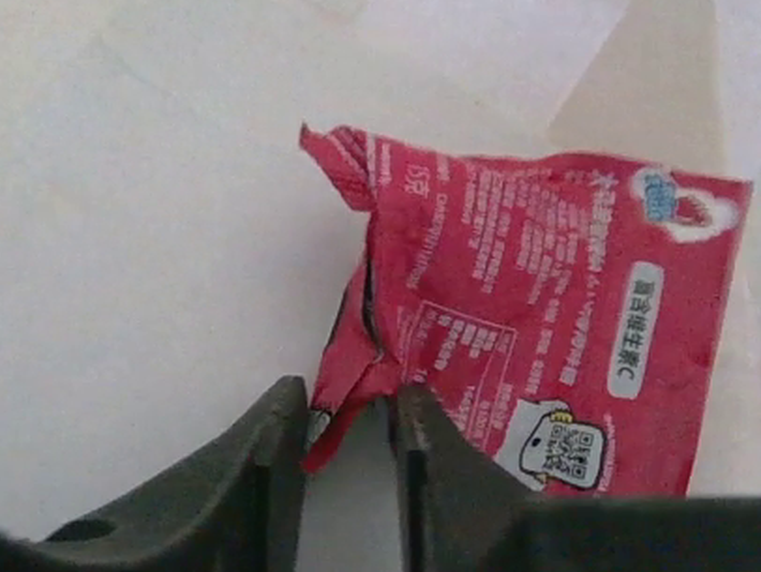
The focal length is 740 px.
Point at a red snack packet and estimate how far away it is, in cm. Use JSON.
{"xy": [548, 291], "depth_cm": 14.6}
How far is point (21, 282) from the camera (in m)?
0.143
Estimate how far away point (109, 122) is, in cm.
16.8
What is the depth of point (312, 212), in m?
0.177
